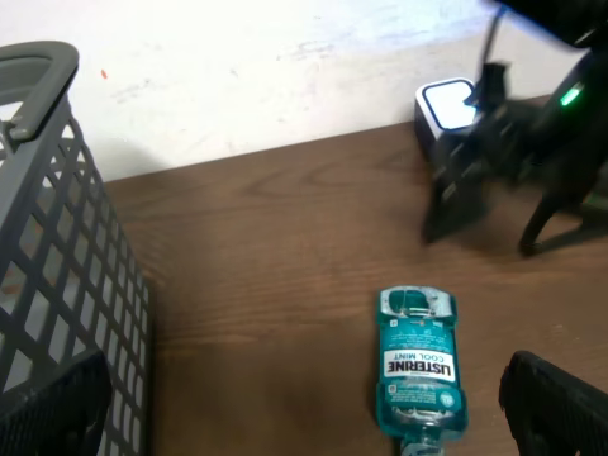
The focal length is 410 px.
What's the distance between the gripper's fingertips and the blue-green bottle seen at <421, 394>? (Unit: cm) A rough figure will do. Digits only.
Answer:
27
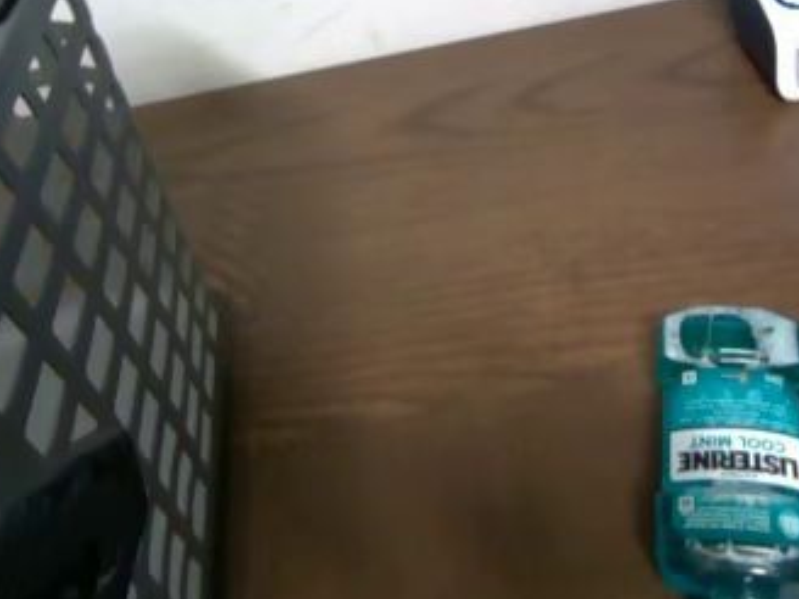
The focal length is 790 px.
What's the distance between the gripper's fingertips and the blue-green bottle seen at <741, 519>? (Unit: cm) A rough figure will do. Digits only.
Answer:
27
